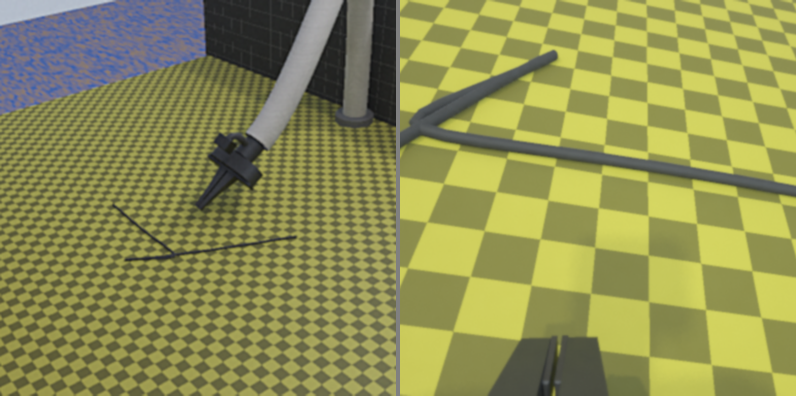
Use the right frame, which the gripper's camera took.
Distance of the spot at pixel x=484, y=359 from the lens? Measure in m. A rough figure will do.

The spot at pixel x=484, y=359 sits about 0.14 m away.

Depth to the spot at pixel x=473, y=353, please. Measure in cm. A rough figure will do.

About 14 cm.

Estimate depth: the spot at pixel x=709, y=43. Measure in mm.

The camera is 294 mm from the spot at pixel x=709, y=43.

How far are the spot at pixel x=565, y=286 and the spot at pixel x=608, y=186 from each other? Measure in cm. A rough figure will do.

The distance is about 5 cm.

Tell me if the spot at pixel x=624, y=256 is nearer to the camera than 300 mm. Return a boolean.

true

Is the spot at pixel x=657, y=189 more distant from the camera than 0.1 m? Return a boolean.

true

